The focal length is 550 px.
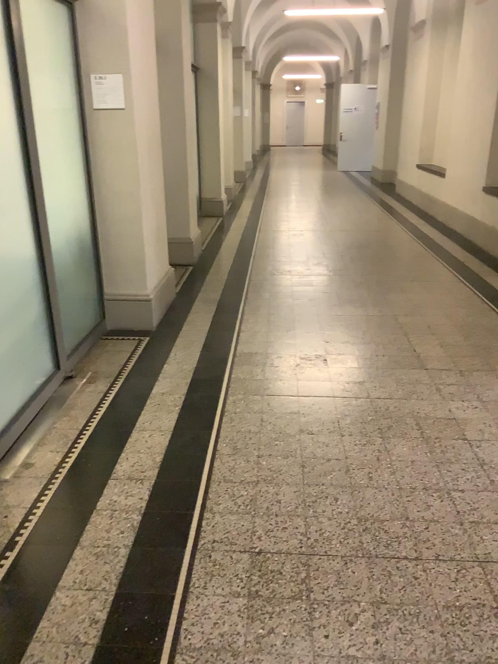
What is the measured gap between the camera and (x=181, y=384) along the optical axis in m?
3.25

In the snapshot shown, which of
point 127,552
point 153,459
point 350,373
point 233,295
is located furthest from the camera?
point 233,295

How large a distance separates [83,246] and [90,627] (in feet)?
8.18

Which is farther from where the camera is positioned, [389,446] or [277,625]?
[389,446]

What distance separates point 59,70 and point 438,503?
3.05 metres

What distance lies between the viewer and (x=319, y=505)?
2.22 metres

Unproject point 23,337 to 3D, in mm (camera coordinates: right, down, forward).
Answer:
(-1133, 63, 2783)

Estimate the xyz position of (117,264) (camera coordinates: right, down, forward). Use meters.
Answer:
(-0.95, -0.44, 4.00)

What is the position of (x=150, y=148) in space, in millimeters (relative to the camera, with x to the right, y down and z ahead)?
(-679, -1232, 3842)

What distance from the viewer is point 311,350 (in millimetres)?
3703

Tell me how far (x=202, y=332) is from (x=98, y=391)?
1.07m

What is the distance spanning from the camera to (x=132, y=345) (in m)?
3.81

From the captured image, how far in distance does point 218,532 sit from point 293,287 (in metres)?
3.13

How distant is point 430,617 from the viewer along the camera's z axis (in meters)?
1.73

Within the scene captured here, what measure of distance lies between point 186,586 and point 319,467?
2.81 ft

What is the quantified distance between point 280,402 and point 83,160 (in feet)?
6.98

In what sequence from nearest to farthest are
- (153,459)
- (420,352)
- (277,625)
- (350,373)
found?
(277,625), (153,459), (350,373), (420,352)

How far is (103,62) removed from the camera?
355 centimetres

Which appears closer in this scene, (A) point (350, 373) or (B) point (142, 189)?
(A) point (350, 373)

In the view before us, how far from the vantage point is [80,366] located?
345 centimetres

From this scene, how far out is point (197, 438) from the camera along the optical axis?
2697 mm

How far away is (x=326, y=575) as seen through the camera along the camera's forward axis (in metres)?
1.87

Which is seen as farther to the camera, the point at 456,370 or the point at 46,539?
the point at 456,370
